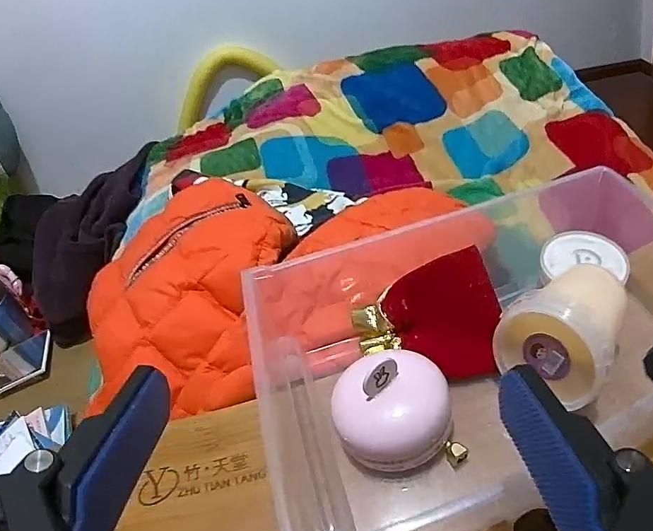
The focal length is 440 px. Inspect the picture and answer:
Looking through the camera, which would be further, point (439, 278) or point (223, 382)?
point (223, 382)

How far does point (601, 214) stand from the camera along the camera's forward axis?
0.270 metres

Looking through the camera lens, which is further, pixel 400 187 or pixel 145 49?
pixel 145 49

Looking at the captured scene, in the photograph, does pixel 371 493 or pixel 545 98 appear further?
pixel 545 98

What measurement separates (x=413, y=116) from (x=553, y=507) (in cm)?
70.0

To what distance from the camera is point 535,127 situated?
59.5 centimetres

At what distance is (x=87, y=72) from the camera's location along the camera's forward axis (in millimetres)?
1295

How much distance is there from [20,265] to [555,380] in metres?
1.041

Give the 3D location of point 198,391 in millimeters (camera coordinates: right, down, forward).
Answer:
(-98, 97, 314)

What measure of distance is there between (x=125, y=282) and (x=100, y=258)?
39.7 centimetres

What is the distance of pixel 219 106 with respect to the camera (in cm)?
152.2

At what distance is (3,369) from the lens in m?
0.734

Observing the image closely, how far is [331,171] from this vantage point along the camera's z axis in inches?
26.58

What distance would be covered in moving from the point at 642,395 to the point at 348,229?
0.266m

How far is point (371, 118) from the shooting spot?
72.0cm

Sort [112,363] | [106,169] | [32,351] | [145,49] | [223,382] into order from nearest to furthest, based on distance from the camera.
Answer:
[223,382] → [112,363] → [32,351] → [145,49] → [106,169]

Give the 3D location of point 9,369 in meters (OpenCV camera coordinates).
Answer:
(-0.680, 0.229, 0.731)

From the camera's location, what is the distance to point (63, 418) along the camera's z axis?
1.953 ft

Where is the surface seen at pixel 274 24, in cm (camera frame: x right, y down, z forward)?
(-19.1, -86.1, 137.9)

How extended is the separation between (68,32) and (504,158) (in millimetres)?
1474

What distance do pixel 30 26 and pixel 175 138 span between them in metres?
0.946

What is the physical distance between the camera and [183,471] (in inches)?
9.20

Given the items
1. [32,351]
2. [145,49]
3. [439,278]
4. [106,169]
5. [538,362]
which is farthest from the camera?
[106,169]
